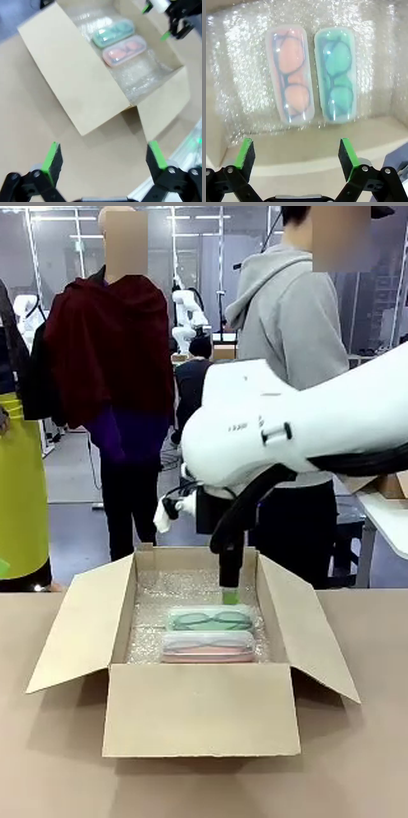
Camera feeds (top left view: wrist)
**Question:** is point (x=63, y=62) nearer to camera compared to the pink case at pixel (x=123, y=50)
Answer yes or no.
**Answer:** yes

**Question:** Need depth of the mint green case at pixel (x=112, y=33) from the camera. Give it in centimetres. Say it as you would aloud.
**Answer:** forty-six centimetres

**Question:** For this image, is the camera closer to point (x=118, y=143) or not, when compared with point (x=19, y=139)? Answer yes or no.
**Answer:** no

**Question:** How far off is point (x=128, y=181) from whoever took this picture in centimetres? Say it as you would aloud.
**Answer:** thirty-nine centimetres

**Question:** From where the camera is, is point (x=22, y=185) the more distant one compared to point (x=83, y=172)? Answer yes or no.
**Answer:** no

